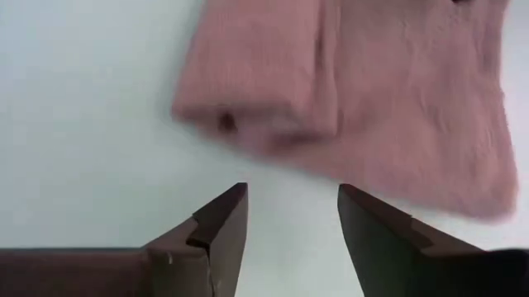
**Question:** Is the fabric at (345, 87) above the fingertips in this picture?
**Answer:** yes

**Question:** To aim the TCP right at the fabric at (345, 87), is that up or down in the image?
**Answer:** up

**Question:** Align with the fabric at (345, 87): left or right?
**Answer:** right

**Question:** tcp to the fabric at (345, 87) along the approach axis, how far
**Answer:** 0.096 m

